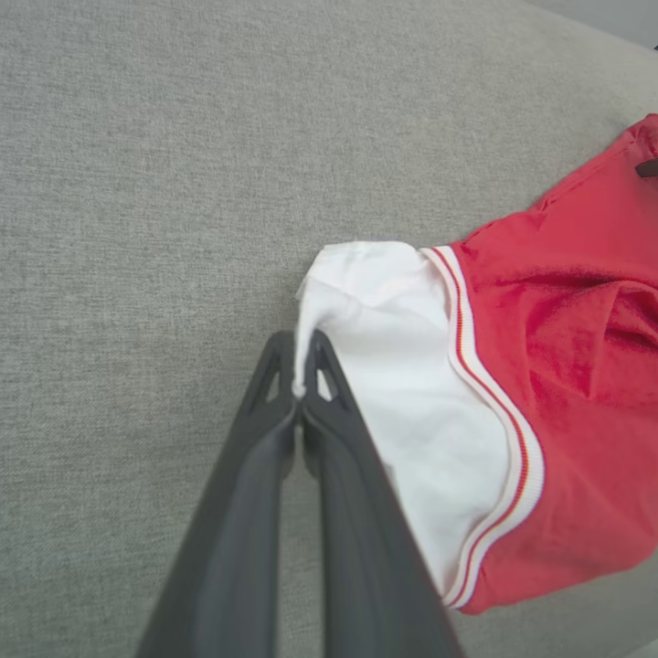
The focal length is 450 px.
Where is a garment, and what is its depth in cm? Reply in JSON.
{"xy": [637, 376], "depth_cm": 23.3}
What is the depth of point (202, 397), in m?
0.165
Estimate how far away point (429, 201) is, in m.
0.230
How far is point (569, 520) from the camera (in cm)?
16.5
